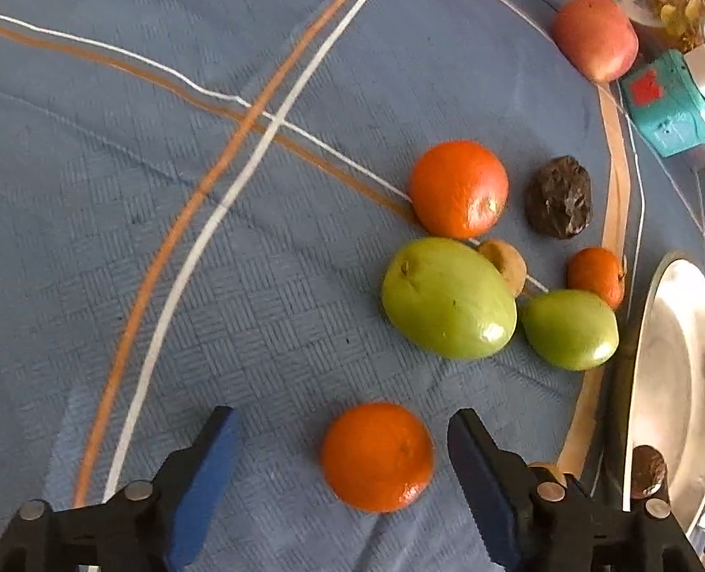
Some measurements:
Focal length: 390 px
Input: nearer the camera? the point at x=74, y=268 or the point at x=500, y=569
Format: JSON
Output: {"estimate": "point at x=74, y=268"}
Input: How far does the tangerine @ x=376, y=456 lie from the point of view of this shot (centimetres)? Format: JSON
Output: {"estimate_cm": 10.5}
Input: Estimate depth: the point at x=267, y=156. [centimetres] Format: JSON
Output: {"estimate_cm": 13.6}
Input: Estimate the distance between the camera and the point at x=246, y=302. [centimetres] Format: JSON
Output: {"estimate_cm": 12.5}
Input: Compare the point at x=149, y=512 with the point at x=248, y=174: which one is closer to the camera? Format: JSON
Output: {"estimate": "point at x=149, y=512"}
Input: Is distance camera to the point at x=411, y=265 smaller than 7 cm? Format: JSON
Output: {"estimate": false}
